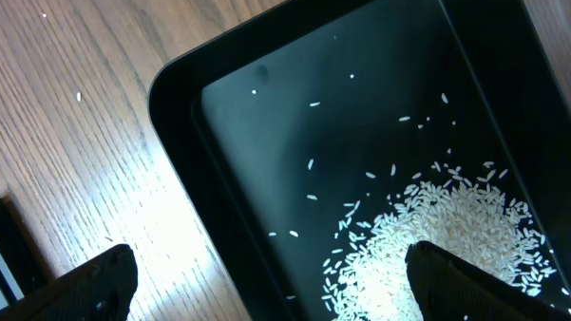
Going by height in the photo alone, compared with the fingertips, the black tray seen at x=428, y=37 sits higher.
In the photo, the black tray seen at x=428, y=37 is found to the right of the gripper.
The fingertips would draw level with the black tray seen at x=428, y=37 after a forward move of 4.8in.
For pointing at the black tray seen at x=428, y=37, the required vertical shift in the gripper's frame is up.
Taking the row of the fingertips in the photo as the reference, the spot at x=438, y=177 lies above it.
